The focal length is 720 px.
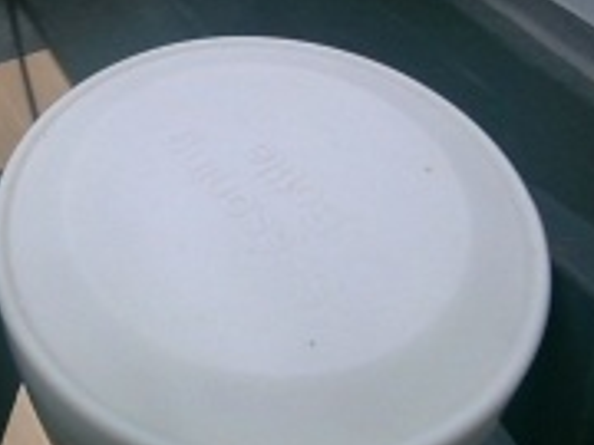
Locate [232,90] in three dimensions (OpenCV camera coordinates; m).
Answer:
(-0.009, -0.019, 0.103)

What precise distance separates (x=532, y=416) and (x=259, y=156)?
4.7cm

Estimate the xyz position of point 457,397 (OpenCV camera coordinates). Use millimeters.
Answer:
(15, 17, 75)

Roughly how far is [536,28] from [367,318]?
6.626 feet

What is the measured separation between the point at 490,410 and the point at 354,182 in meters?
0.030

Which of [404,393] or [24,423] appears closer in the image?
[404,393]

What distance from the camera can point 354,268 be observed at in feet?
0.273

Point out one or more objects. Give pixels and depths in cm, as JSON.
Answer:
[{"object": "white lid", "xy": [265, 252], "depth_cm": 8.3}]

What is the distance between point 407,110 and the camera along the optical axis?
10.2 centimetres

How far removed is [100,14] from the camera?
0.402 metres

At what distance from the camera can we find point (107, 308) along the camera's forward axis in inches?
3.00

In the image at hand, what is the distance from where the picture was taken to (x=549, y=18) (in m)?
1.895

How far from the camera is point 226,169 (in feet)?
0.295

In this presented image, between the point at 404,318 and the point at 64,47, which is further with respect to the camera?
the point at 64,47

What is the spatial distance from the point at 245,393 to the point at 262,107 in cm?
4.2

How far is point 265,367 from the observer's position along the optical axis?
0.246 ft

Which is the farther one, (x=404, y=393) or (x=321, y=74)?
(x=321, y=74)

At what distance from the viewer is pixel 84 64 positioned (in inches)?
14.58
